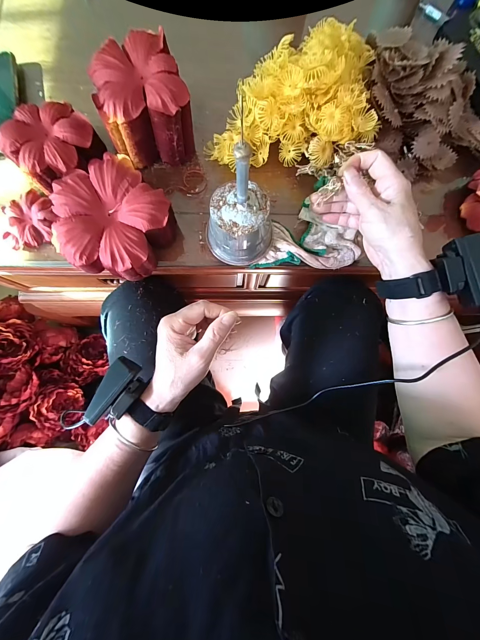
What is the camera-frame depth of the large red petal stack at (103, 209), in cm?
32.8
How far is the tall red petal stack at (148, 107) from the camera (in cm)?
34.0
